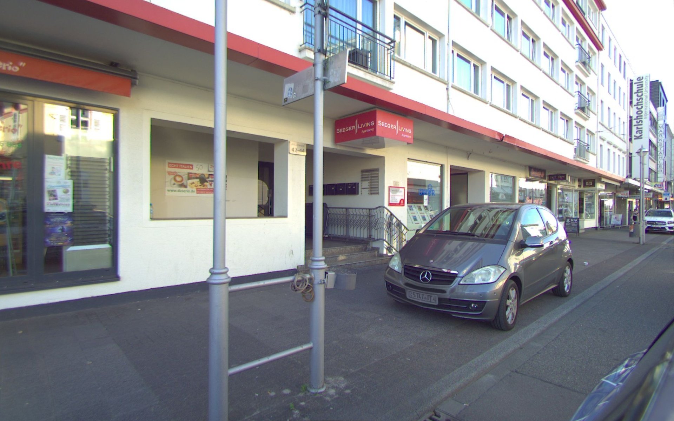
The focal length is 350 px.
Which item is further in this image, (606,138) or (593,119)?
(606,138)

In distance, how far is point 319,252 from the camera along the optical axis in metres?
8.19

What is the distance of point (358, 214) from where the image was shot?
978cm

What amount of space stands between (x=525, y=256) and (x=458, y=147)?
7557 mm

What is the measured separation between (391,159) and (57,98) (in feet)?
22.7

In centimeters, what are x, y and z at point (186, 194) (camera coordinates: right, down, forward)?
(-319, -24, 761)

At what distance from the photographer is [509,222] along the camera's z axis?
5.05 m

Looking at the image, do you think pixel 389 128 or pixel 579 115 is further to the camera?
pixel 579 115

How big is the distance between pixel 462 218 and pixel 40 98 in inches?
268

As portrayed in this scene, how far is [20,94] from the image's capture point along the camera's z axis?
171 inches

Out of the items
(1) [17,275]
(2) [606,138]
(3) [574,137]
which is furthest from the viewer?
(2) [606,138]

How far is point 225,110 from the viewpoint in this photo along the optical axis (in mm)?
2250

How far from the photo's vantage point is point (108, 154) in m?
5.11

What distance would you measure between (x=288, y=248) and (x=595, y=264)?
27.1 feet

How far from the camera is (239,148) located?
846cm

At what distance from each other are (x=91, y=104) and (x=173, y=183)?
2.74 m

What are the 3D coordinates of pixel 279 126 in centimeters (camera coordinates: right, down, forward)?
(-103, -151, 684)

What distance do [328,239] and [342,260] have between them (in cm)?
173

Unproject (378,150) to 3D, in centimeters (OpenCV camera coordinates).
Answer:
(116, -136, 882)

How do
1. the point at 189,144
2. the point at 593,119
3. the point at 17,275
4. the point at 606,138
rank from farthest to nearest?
the point at 606,138
the point at 593,119
the point at 189,144
the point at 17,275

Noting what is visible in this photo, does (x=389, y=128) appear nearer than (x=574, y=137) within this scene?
Yes

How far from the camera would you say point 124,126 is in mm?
5009

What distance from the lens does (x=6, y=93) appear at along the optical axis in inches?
168
